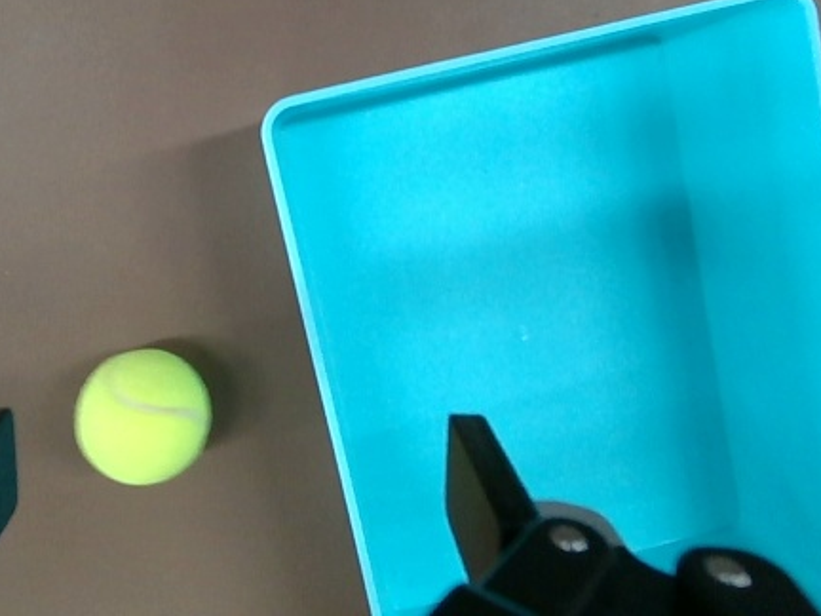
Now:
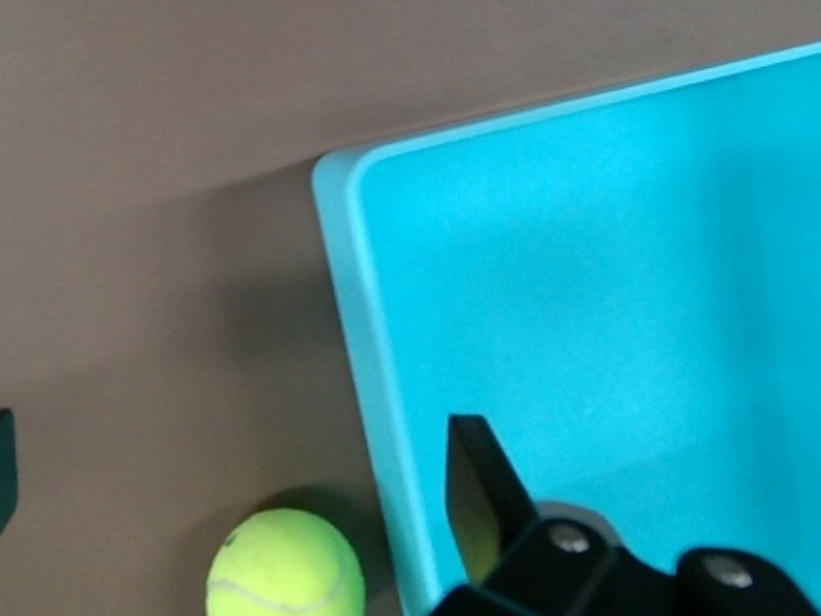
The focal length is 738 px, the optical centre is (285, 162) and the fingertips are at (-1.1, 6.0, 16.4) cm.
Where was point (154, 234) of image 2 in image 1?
[144, 179]
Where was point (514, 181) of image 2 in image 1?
[436, 125]
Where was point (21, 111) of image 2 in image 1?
[44, 80]
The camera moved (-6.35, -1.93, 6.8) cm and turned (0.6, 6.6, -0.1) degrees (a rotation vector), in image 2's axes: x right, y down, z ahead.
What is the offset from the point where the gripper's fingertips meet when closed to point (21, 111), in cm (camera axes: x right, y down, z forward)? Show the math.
Match in image 1: (44, 80)
Lens distortion: small
Without the rotation = (44, 80) rotated by (-0.6, -6.6, 0.1) degrees = (-54, 84)
Parallax in x = -54 - 21 = -75 px
Pixels from centre = -54 - 285 = -339 px
Depth = (focal length * move right - pixels from centre * move ahead) / parallax = (738 * (-6.35) - (-339) * 6.8) / (-75) = (-4686.3 - (-2305.2)) / (-75) = -2381.1 / (-75) = 31.7 cm
Right of the camera = (x - centre x) * depth / focal length = (21 - 285) * 31.7 / 738 = -11.3 cm
Down from the camera = (y - centre y) * depth / focal length = (111 - 162) * 31.7 / 738 = -2.2 cm
From the fingertips = (right, down, depth) - fingertips = (-11.3, -2.2, 31.7) - (-1.1, 6.0, 16.4) = (-10.2, -8.2, 15.3) cm
Would closing now pinch that exact spot? no
